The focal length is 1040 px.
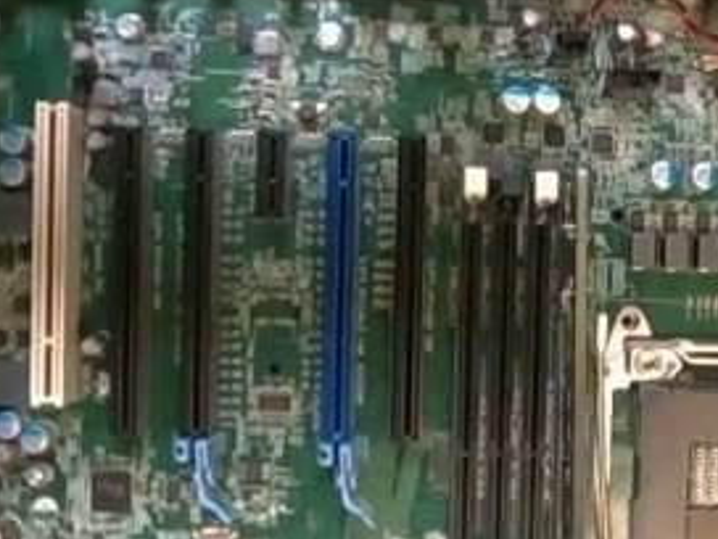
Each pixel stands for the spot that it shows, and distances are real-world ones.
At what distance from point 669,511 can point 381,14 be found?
175mm

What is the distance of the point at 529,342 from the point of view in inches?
12.22

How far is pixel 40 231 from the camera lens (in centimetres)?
30.5

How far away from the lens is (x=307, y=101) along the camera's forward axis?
12.47 inches

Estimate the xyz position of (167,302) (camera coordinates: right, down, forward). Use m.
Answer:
(-0.056, 0.010, 0.318)

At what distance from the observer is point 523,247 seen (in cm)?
31.1

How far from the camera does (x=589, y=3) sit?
314 mm

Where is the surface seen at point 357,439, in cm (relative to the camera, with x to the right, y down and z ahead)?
(0.0, 5.1, 31.4)

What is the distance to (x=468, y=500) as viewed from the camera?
311mm

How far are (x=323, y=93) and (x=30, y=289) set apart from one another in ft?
0.34

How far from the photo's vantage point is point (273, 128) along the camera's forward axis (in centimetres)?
31.8

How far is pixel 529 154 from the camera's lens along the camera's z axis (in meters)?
0.31

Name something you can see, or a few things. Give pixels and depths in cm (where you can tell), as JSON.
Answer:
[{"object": "socket", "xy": [711, 471], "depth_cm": 30.8}, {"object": "ram", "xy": [584, 363]}]

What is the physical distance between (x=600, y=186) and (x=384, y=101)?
7.0 cm

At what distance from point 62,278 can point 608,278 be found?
159mm
